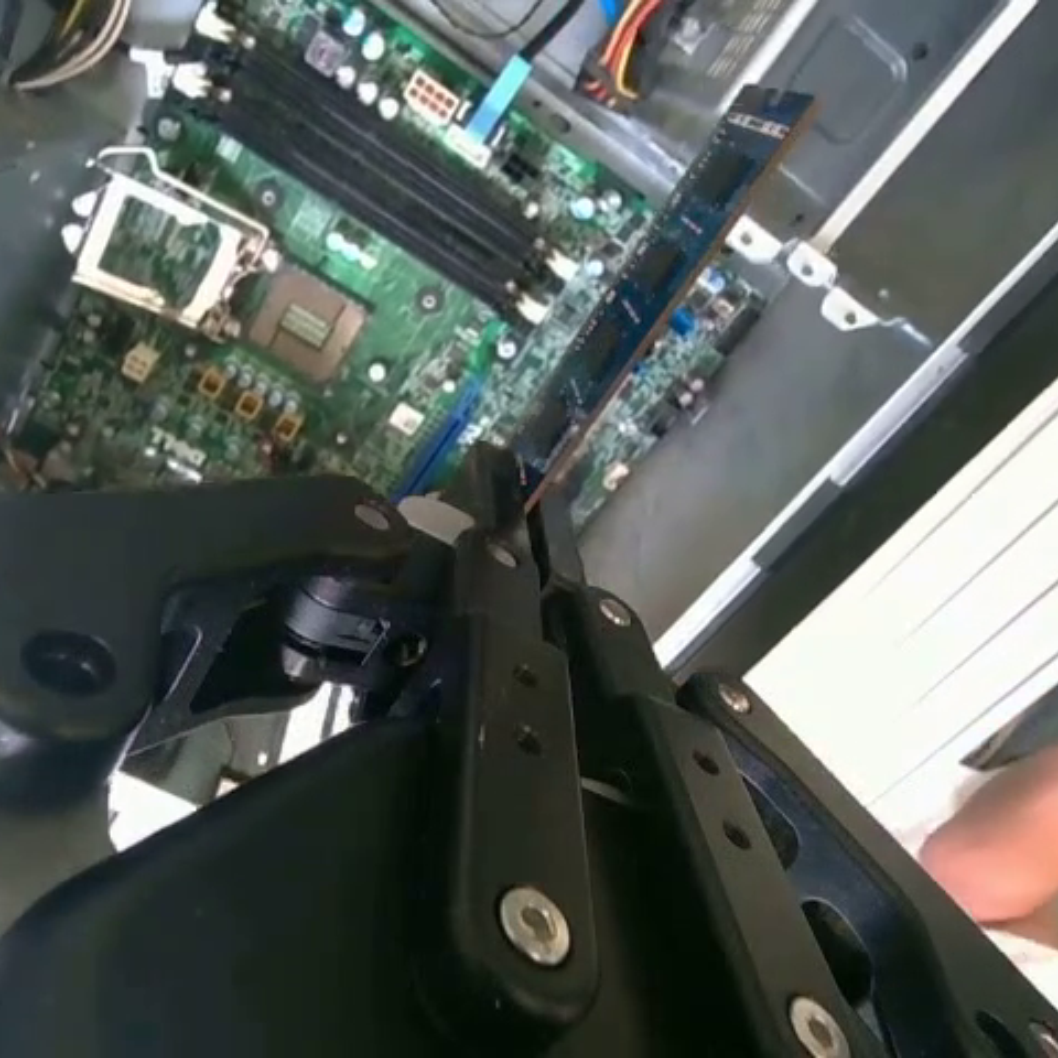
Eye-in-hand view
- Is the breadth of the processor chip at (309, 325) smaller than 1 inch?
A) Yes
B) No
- B)
